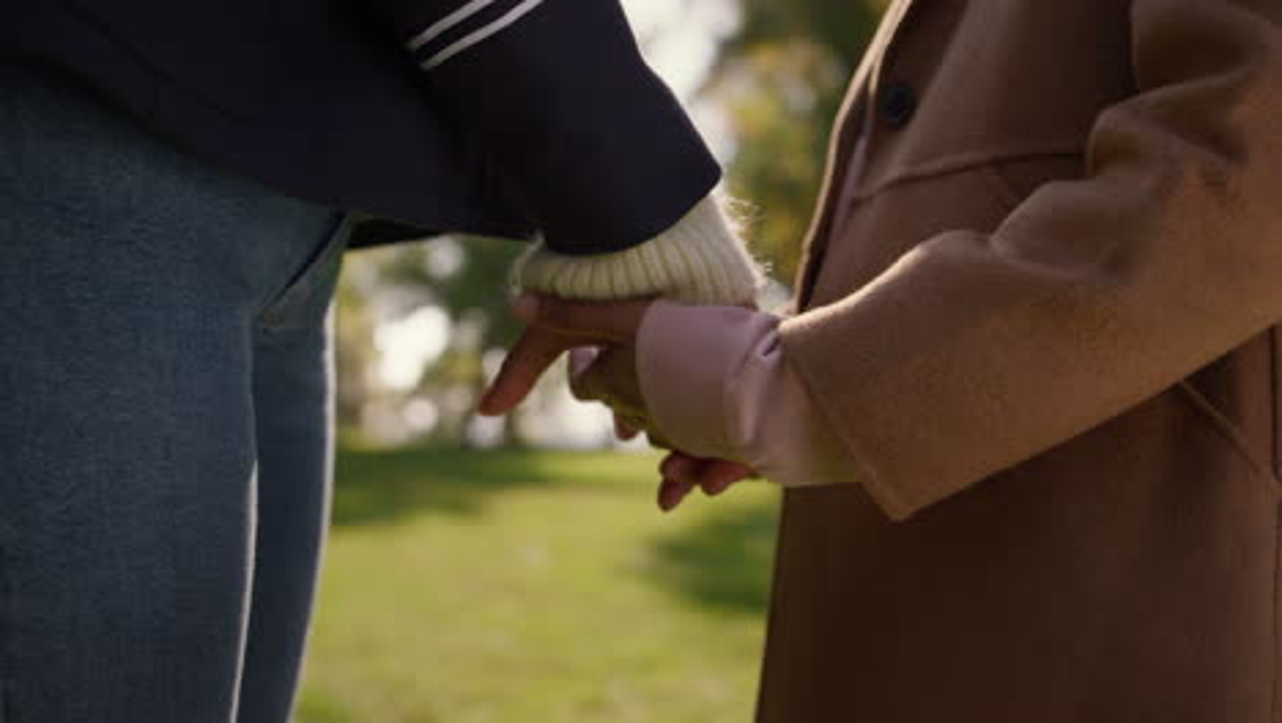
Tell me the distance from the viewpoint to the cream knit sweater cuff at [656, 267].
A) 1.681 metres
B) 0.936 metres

B

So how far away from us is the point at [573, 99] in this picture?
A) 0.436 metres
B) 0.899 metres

B

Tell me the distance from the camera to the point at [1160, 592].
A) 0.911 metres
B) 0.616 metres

A

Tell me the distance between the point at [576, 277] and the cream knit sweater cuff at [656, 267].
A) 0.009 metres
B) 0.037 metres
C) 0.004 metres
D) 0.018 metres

B

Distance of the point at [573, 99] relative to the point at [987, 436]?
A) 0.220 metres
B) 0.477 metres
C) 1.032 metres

A

